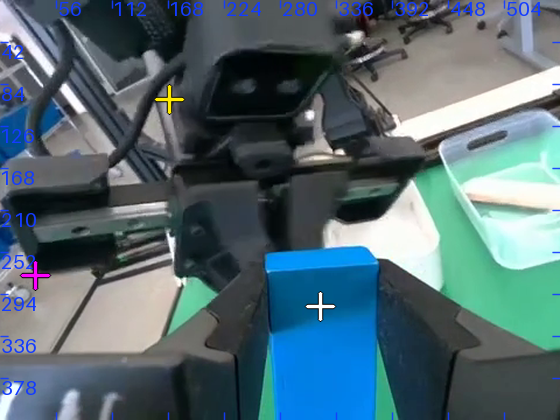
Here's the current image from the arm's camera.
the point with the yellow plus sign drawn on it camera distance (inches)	6.5
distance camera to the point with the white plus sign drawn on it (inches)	3.7
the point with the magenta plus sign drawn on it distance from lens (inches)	113.2
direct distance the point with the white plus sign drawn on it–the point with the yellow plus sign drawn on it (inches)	4.7
